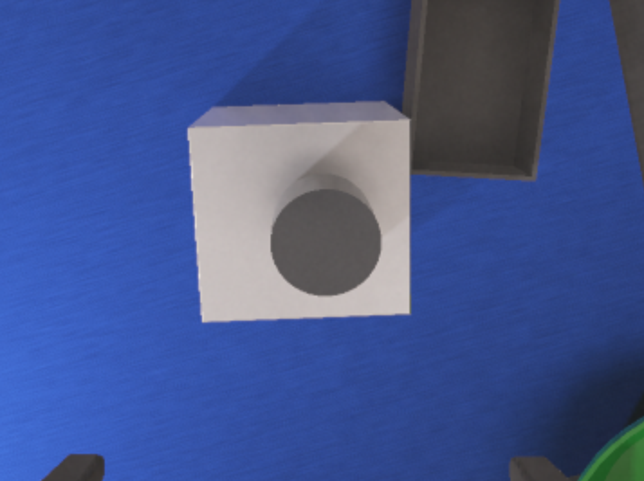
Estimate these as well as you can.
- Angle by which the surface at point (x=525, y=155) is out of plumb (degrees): 1 degree
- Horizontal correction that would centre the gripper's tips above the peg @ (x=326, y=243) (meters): 0.008 metres
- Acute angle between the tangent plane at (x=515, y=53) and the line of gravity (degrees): 90 degrees
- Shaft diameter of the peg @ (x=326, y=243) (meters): 0.035 metres
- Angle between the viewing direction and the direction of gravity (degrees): 16 degrees
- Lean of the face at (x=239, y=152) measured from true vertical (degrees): 90 degrees
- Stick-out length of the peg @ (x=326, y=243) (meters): 0.027 metres
